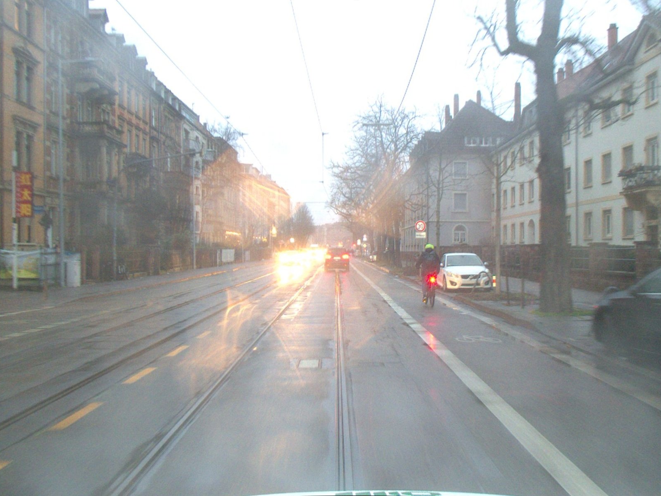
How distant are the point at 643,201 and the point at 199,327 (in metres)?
25.6

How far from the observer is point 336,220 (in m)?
37.4

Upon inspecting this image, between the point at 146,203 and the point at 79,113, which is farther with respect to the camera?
the point at 146,203

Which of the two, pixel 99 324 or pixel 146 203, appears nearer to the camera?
pixel 99 324

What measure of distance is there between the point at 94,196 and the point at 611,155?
104 feet

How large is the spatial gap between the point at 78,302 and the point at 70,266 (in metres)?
6.05

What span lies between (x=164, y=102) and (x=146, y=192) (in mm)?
12297

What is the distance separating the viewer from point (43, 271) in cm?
2550

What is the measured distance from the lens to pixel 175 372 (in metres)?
8.95

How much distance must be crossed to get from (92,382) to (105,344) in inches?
148

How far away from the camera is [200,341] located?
1208 cm

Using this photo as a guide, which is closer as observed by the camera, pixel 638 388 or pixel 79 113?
pixel 638 388

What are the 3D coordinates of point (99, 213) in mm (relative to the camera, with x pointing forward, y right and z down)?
(47210, -16153, -2267)

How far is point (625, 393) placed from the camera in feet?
24.8

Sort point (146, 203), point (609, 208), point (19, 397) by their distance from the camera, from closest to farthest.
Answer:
point (19, 397)
point (609, 208)
point (146, 203)

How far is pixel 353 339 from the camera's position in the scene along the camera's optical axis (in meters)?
12.0

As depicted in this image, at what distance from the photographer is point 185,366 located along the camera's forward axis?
9.32 metres

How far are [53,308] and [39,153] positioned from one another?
20.4m

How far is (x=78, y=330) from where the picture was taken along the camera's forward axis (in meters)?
14.4

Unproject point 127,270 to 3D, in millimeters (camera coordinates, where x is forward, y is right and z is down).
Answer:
(36385, -10923, 1158)

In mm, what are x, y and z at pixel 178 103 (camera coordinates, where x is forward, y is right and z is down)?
(71669, -16238, -14648)

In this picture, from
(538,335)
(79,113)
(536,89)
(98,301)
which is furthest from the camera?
(79,113)

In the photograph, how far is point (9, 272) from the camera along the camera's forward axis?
29139 millimetres
